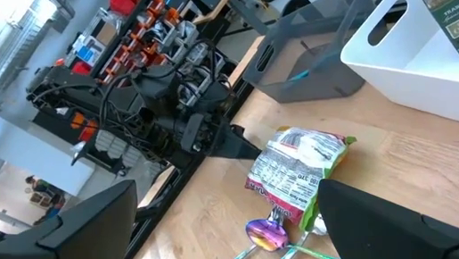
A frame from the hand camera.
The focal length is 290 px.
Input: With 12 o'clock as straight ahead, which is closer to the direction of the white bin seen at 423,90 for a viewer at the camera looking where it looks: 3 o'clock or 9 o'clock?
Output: 3 o'clock
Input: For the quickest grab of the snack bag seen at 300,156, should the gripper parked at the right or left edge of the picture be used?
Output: right
